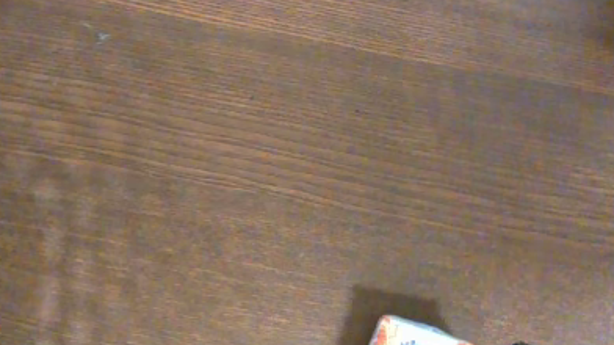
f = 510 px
Query: Quick one: depth of point x=205, y=119, in mm?
Result: around 324 mm
Query: Depth of point x=271, y=289 from the viewer, in mm?
Result: around 312 mm
Query: How far does point x=271, y=289 sit from point x=428, y=262, in mm?
Result: around 100 mm
